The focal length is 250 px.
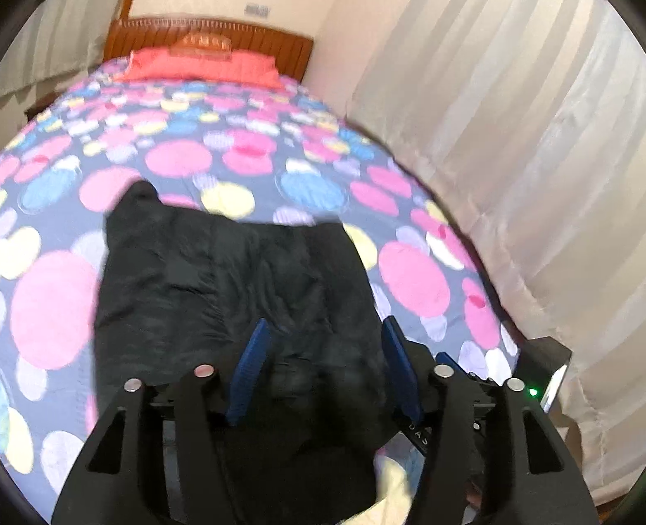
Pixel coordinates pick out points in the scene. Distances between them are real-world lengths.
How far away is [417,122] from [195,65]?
110.0 centimetres

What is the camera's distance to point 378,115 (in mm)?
838

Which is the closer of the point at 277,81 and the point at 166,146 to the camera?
the point at 166,146

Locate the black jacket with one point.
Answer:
(226, 290)

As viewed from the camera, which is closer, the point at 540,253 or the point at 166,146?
the point at 540,253

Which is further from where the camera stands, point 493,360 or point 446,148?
point 446,148

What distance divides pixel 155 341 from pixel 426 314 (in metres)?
0.391

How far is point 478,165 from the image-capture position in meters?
0.545

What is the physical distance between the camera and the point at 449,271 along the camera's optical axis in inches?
20.06

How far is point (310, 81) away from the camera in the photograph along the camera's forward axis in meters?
1.382

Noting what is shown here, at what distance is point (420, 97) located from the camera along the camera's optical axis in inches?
26.02

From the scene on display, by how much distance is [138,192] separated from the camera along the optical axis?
226 millimetres

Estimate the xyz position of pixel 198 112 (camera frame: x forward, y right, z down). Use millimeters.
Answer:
(625, -390, -465)

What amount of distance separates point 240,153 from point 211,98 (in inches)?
18.89

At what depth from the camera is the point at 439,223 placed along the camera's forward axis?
65.0cm

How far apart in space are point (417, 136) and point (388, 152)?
0.495 ft

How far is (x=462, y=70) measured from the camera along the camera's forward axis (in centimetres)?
49.7

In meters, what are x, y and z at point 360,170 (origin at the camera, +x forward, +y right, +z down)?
(0.694, 0.109, -0.265)
